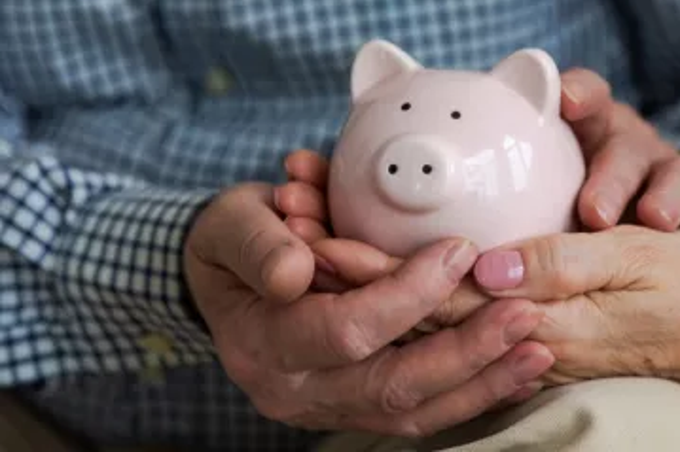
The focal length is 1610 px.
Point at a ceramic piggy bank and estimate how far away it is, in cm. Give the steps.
Position in the image: (453, 154)
Endpoints: (332, 159), (578, 148)
Apparent size = sqrt((578 - 332)^2 + (159 - 148)^2) = 246 px
Real size ≈ 10.0 cm
Depth = focal length * real size / apparent size = 1610 * 10.0 / 246 = 65.4 cm
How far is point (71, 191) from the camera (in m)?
0.837
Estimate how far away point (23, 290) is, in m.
0.852
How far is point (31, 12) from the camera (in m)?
0.914
